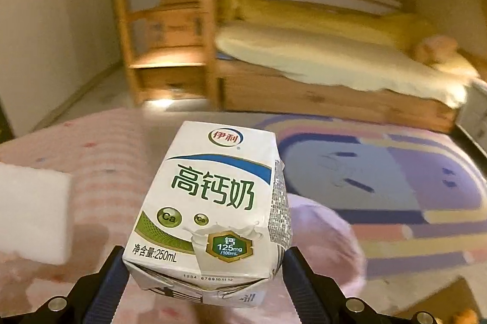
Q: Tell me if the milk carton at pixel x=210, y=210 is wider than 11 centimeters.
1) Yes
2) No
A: 2) No
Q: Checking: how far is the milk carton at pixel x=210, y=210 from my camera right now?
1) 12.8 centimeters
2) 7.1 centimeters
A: 1) 12.8 centimeters
